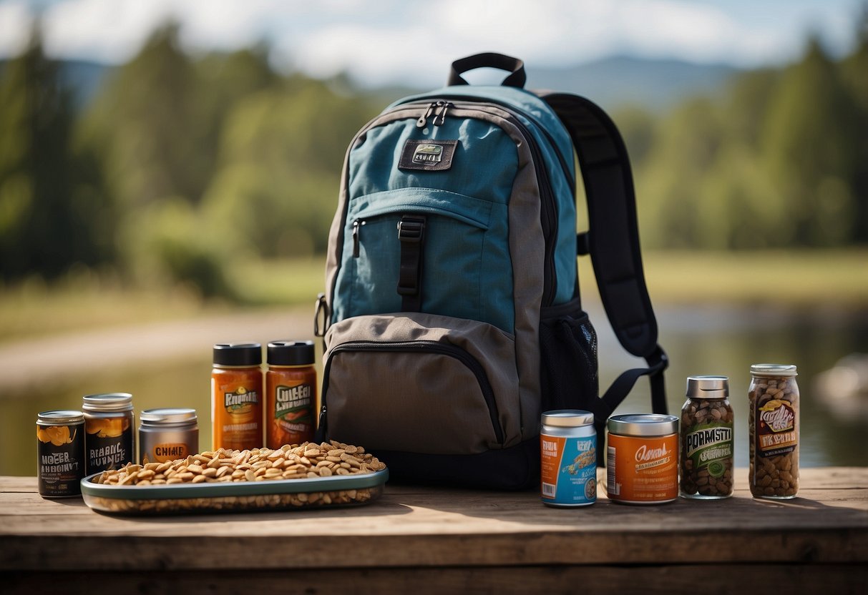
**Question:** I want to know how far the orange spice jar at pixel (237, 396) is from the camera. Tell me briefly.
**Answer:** Roughly 1.34m.

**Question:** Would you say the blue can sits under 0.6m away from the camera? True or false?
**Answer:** False

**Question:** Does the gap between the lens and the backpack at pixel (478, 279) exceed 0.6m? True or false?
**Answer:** True

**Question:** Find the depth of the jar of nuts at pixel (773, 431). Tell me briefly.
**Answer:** 1.24m or so.

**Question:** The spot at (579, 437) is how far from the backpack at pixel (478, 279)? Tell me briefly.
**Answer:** Best guess: 0.20m.

